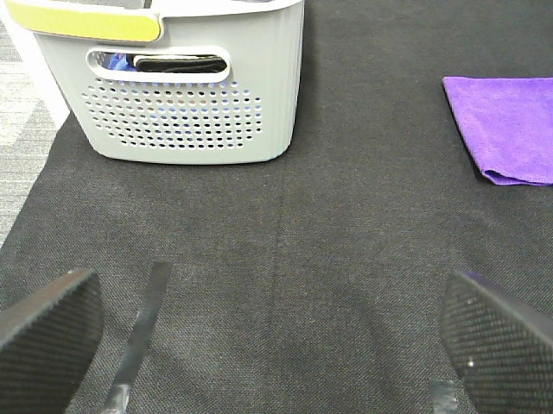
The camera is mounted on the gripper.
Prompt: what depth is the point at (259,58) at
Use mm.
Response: Approx. 355 millimeters.

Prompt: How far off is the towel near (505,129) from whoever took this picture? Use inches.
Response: Approx. 18.6 inches.

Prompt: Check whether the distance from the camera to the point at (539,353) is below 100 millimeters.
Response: Yes.

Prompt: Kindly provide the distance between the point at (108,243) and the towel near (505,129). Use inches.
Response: Approx. 17.1 inches.

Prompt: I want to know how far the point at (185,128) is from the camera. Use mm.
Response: Approx. 419 millimeters.

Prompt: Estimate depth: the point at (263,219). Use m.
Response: Approx. 0.422 meters.

